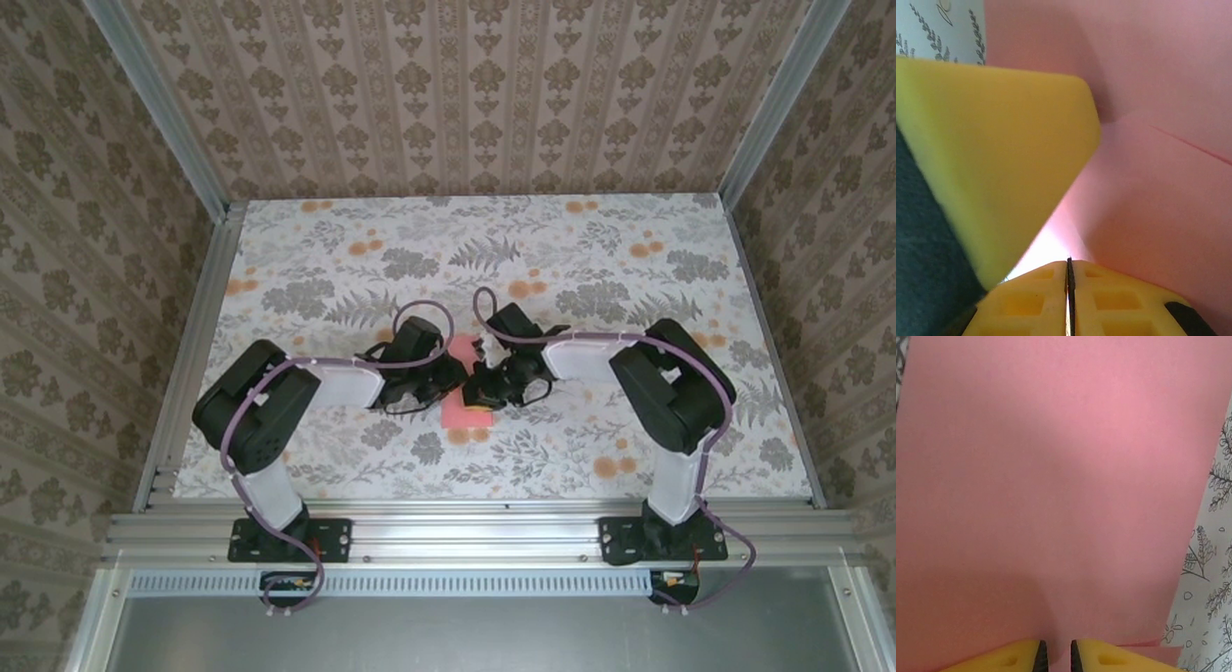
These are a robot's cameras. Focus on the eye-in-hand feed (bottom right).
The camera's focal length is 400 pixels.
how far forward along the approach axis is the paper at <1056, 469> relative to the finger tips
0.9 centimetres
